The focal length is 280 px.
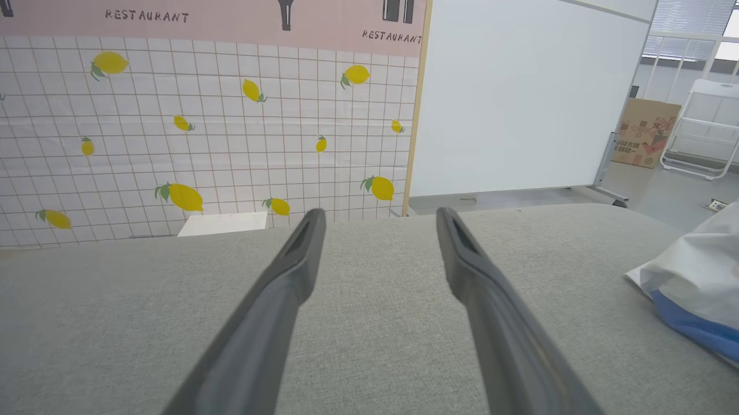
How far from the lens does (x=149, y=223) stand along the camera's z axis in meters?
0.801

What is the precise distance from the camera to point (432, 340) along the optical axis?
22.6 centimetres

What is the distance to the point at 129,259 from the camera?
1.000ft

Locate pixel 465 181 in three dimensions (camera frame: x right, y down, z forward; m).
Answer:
(0.424, -0.069, 1.248)

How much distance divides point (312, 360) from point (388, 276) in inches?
4.57

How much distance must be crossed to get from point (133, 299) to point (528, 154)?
1432 millimetres

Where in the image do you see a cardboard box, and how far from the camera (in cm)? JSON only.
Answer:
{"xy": [641, 123], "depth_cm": 207.0}

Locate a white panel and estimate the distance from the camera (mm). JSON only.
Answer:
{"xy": [520, 98], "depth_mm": 1154}

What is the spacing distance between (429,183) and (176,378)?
110.6 centimetres

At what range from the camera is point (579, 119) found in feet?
4.209

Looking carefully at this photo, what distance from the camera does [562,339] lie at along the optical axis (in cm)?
23.5

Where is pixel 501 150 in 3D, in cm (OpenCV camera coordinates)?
(58.0, -20.8, 123.4)

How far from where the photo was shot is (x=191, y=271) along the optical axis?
28.9 cm

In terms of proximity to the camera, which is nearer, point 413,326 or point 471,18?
point 413,326

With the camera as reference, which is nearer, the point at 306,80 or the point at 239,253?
the point at 239,253

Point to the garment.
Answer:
(698,283)

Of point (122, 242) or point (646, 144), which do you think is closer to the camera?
point (122, 242)

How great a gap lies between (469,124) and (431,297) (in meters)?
1.013

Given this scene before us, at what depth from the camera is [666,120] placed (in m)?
2.055

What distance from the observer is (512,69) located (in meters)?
1.089
